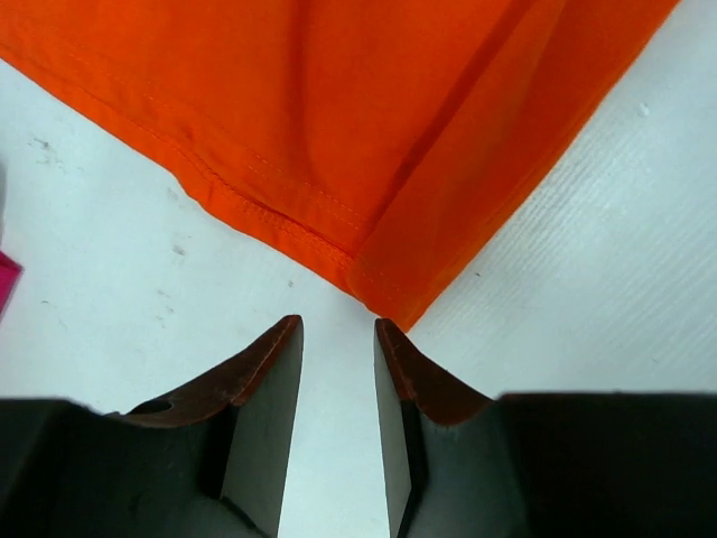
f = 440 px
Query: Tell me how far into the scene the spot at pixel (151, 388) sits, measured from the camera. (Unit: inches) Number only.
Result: 10.7
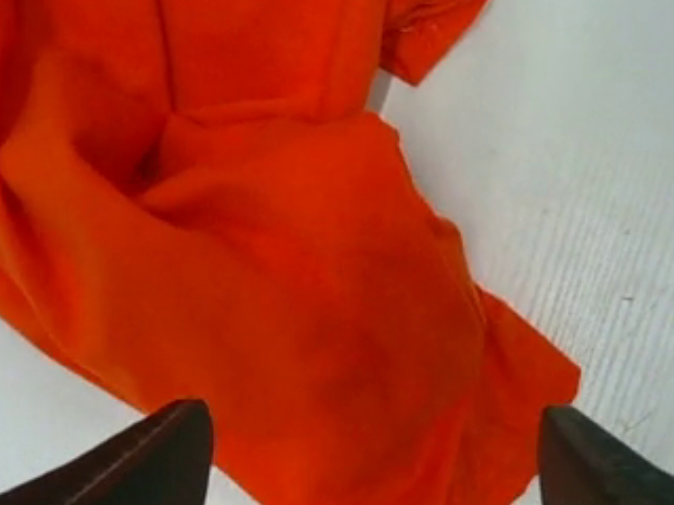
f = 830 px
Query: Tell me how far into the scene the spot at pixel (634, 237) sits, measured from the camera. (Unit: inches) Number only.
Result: 11.8
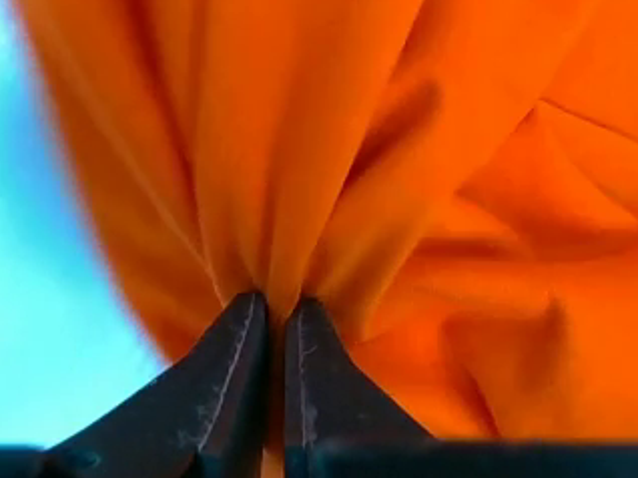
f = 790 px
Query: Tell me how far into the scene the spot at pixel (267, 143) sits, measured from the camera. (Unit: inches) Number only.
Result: 5.7
